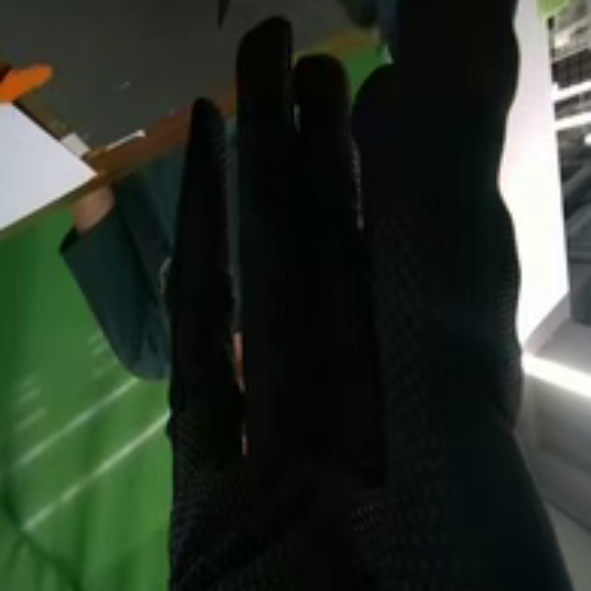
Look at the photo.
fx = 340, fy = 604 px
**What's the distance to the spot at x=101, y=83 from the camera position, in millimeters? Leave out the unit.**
147

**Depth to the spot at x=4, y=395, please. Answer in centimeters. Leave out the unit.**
104.7

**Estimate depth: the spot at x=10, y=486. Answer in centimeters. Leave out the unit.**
106.6

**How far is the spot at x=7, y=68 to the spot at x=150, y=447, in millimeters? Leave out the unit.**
1207

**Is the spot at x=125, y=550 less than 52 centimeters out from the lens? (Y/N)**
N

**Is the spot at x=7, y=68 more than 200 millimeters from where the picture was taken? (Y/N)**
N

